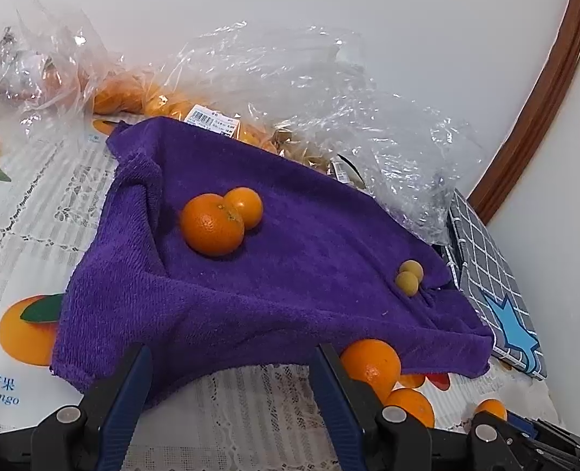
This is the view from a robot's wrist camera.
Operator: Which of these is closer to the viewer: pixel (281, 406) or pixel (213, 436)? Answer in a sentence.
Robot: Pixel (213, 436) is closer.
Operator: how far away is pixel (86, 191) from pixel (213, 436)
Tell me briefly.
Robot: About 18.1 centimetres.
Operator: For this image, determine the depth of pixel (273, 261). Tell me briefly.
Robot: Somewhere near 24.3 centimetres.
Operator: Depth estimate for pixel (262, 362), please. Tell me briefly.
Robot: 16.9 centimetres from the camera.
